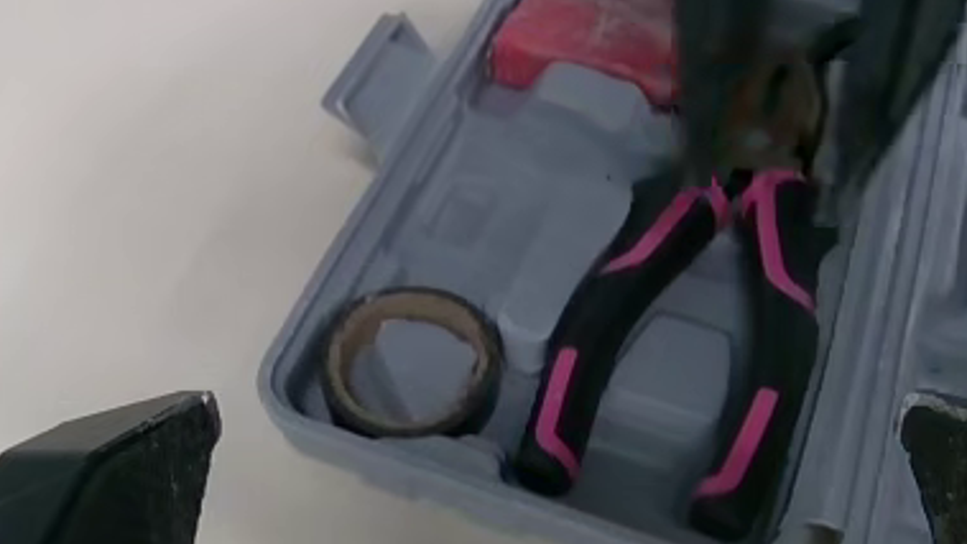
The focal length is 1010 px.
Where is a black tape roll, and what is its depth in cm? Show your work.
Position in the image: (424, 305)
Endpoints: (322, 362), (503, 362)
Span in pixels = 503 - 322 = 181 px
True span ~ 4.2 cm
Distance from the camera = focal length * true span / span in pixels = 1010 * 4.2 / 181 = 23.4 cm
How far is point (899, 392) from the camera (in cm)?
22.2
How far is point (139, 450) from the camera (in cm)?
8.1
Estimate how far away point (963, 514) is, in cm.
9.2
